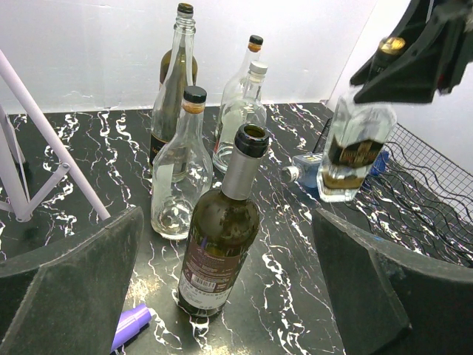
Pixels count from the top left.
How big is the sideways gap from the hand to the wine bottle located at (166, 109), and which way? Round it. 4 in left
Fingertips to the purple marker: how far? Round it. approx. 11 in
how far forward must the claw go to be level with the wine bottle located at (166, 109)
Round it. approx. 13 in
